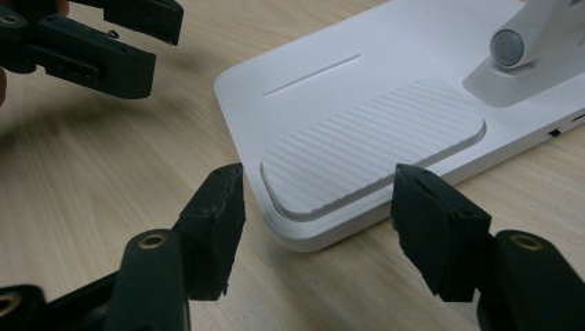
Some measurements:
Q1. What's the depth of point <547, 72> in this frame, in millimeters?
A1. 121 mm

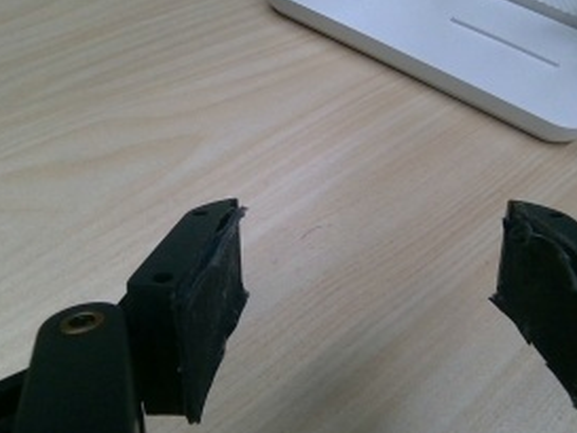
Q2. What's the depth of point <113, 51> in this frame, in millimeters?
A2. 209 mm

